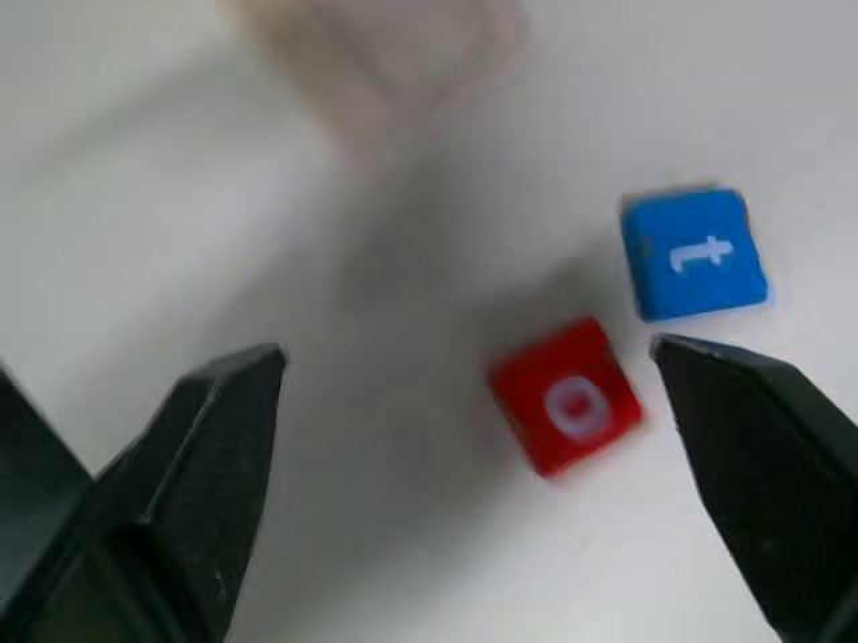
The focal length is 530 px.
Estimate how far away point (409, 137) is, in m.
0.14
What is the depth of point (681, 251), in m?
0.14
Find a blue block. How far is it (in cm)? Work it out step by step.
Position in the image: (692, 253)
Opposite edges: (630, 263), (752, 241)
Size in pixels = sqrt((752 - 630)^2 + (263 - 241)^2) = 124 px
Actual size ≈ 3.2 cm
Distance from the camera = focal length * actual size / size in pixels = 530 * 3.2 / 124 = 13.7 cm
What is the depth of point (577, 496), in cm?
13.2
